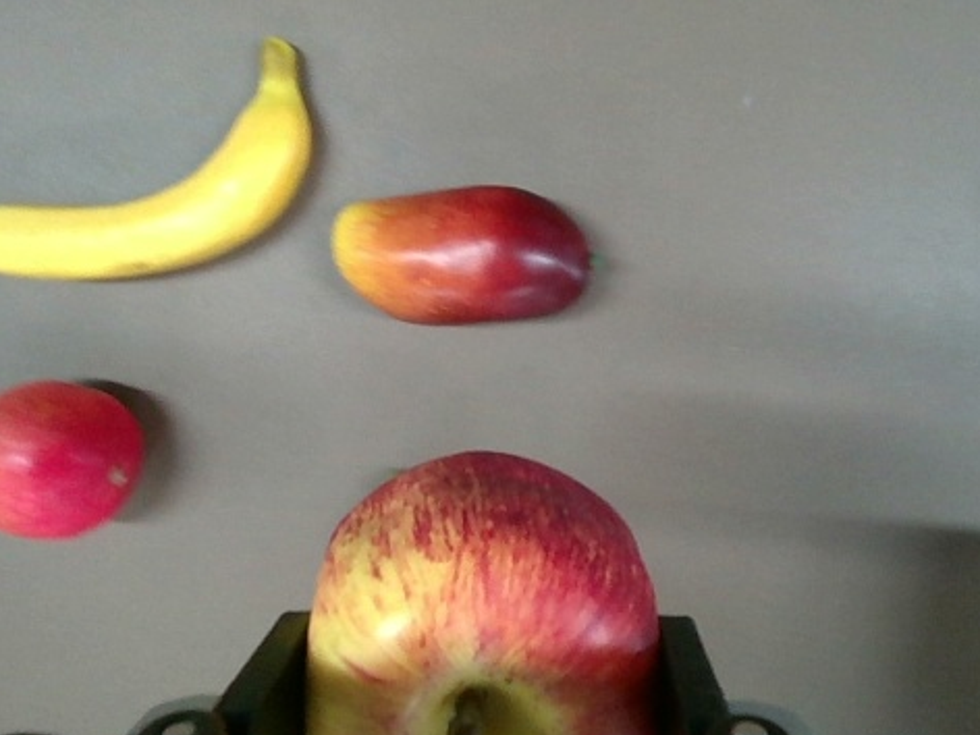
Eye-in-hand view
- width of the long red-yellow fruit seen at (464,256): 0.060 m.
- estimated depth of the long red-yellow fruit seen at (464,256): 0.356 m.
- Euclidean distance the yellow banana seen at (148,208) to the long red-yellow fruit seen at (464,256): 0.154 m.
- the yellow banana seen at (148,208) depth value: 0.376 m.
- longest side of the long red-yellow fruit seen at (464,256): 0.116 m.
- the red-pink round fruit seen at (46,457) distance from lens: 0.361 m.
